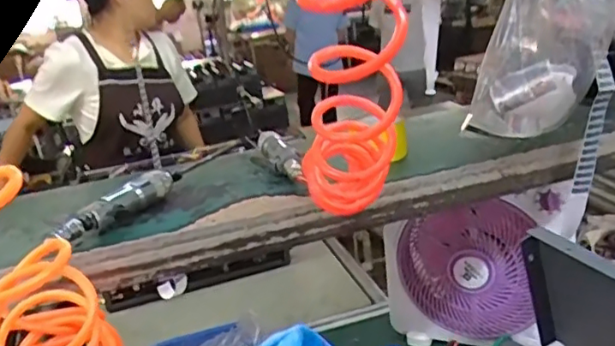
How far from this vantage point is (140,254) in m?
0.733

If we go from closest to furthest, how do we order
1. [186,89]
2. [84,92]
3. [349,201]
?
[349,201], [84,92], [186,89]

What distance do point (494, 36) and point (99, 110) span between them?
1327 millimetres

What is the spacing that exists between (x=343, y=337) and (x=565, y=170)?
540 mm

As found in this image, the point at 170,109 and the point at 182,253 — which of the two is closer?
the point at 182,253

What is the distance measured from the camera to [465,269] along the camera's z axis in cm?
102.2

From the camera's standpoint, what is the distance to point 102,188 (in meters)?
1.043

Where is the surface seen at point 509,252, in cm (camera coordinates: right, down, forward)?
(33.9, 13.3, 98.8)

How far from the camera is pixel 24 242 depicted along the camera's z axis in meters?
0.791

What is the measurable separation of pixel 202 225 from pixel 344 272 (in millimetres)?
831

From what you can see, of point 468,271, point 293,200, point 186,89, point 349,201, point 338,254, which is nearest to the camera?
point 349,201

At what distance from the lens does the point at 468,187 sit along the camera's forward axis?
2.763 feet

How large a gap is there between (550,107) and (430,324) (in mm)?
495

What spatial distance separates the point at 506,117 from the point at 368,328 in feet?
1.835

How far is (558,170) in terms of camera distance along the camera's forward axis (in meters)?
0.870

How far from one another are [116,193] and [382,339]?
2.011ft

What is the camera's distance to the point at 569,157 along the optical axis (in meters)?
0.858

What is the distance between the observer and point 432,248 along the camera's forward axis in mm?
1096

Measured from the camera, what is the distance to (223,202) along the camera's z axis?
826 mm

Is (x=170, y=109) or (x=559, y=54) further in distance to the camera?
(x=170, y=109)

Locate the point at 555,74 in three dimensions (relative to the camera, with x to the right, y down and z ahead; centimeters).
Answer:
(32.0, -12.8, 75.9)

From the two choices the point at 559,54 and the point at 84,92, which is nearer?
the point at 559,54

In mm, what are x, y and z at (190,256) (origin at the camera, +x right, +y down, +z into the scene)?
(-150, 107, 755)
